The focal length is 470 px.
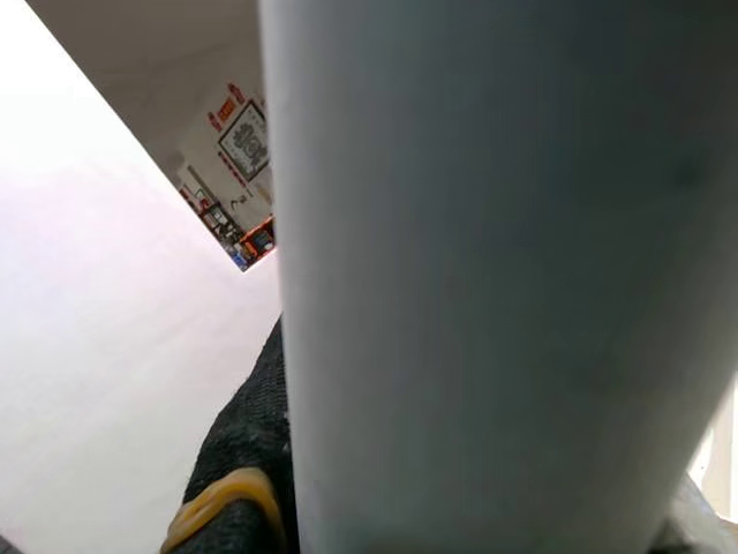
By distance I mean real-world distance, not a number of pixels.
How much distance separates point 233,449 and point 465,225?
4.5cm

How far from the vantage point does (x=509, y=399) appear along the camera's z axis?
4.9cm

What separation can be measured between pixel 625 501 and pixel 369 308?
4.1 cm

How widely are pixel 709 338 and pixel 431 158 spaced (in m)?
0.036

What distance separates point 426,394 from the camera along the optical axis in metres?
0.050

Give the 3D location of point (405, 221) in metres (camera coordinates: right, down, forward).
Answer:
(0.003, -0.005, 0.046)

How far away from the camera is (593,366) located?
0.048 m

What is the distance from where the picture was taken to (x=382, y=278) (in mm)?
48

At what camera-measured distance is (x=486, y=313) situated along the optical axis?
4.7 centimetres

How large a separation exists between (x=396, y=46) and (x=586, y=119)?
18 millimetres

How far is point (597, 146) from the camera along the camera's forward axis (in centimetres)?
4.2

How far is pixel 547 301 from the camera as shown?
0.151ft

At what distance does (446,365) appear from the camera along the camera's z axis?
4.8 cm

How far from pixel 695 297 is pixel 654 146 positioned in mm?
17

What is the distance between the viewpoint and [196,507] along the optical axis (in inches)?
2.38

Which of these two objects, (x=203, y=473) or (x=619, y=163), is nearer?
(x=619, y=163)

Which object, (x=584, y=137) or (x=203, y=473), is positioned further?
(x=203, y=473)

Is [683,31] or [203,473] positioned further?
[203,473]

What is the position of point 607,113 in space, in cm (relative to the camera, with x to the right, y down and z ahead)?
(2.1, -1.4, 4.1)

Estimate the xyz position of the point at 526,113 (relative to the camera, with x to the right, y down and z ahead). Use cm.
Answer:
(1.4, -1.4, 4.1)
